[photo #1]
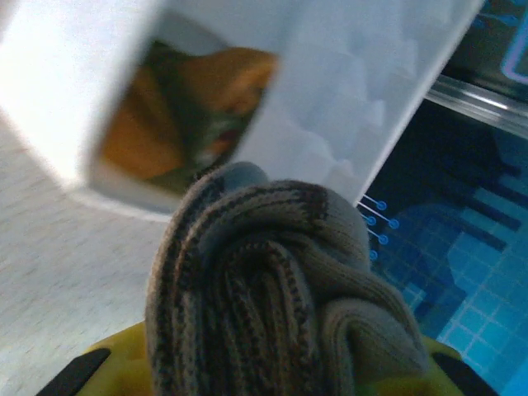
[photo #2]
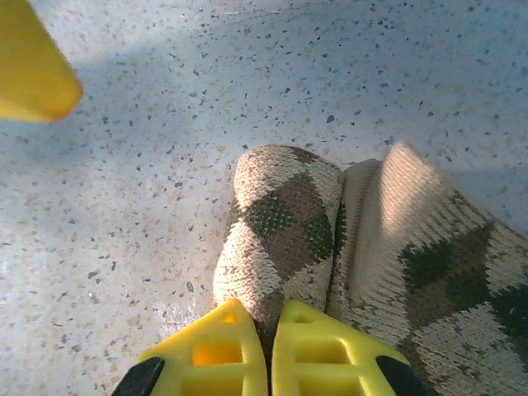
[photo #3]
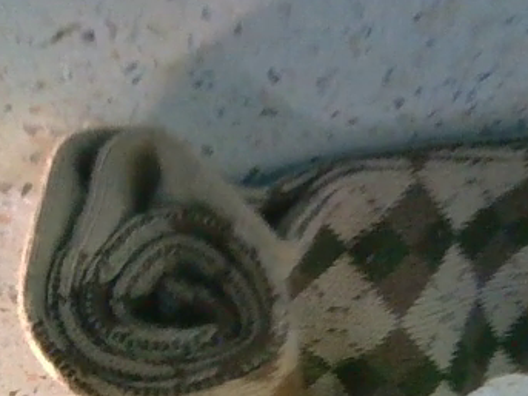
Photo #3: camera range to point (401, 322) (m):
0.148
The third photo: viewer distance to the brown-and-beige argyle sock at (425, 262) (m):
0.145
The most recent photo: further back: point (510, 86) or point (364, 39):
point (510, 86)
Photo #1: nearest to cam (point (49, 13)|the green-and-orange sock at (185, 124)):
green-and-orange sock at (185, 124)
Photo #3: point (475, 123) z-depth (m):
0.144
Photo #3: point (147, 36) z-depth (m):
0.105
